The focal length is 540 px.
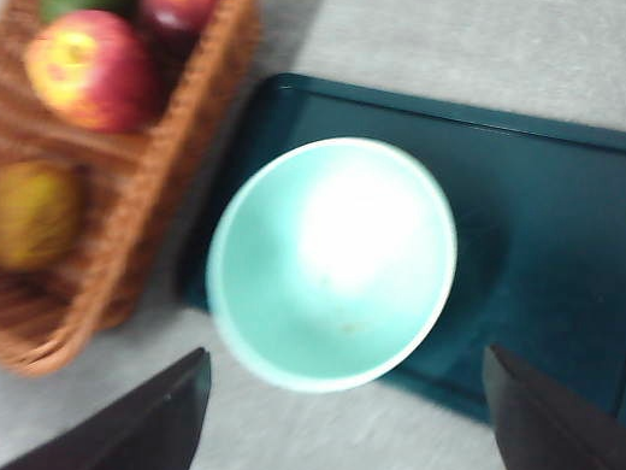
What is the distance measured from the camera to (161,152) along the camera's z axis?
30.6 centimetres

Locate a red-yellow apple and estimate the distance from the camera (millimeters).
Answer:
[89, 69], 326 millimeters

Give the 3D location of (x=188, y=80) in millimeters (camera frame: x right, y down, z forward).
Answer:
(-70, -88, 313)

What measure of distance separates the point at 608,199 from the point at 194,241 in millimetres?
243

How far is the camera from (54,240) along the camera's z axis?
1.137 ft

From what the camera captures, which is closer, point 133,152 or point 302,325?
point 302,325

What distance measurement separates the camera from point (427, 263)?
0.895 feet

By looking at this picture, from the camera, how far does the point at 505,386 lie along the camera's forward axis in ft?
0.340

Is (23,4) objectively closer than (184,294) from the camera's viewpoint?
No

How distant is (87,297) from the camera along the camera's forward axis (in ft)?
0.964

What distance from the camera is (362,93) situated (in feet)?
1.103

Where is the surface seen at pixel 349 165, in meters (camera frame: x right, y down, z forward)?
(0.020, -0.037, 0.291)

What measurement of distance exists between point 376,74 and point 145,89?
0.478ft

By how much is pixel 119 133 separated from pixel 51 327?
5.05 inches

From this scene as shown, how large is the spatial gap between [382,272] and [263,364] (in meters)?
0.089

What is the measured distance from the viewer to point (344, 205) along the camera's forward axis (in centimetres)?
31.1

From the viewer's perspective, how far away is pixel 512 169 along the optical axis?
0.292 meters

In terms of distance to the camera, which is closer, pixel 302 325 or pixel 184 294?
pixel 302 325

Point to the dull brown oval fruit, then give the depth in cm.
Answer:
[29, 213], 33.4 cm
